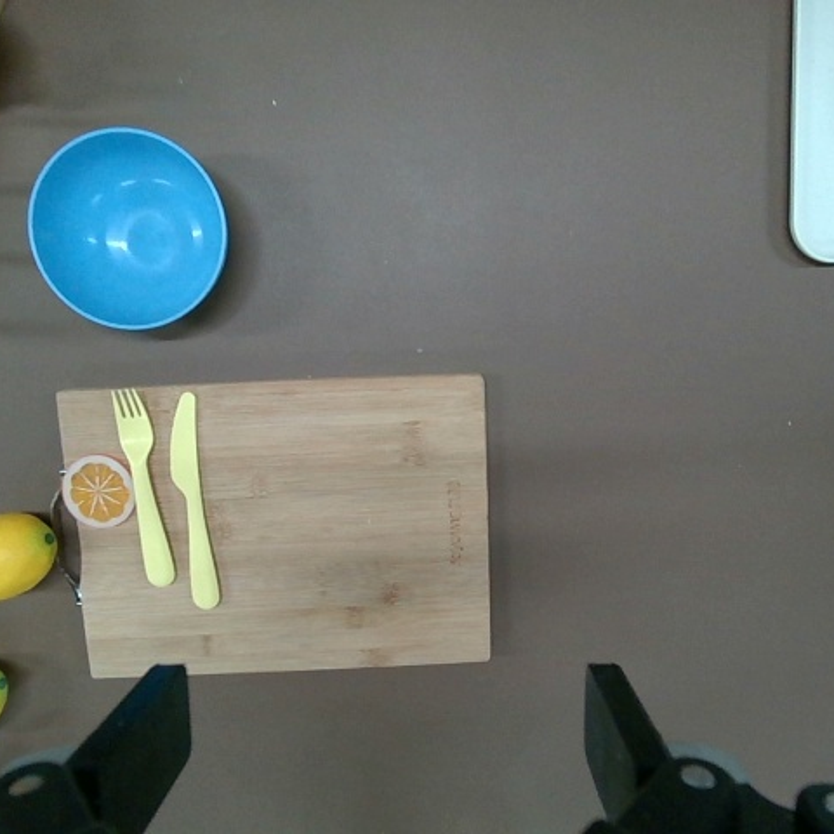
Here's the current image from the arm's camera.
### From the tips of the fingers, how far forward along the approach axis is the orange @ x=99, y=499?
14.1 in

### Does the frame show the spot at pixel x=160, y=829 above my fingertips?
no

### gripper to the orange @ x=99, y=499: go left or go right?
left

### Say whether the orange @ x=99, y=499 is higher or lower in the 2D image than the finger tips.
higher

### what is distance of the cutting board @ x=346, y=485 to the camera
20.9 in

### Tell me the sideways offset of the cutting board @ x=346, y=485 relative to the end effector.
left by 2.2 in

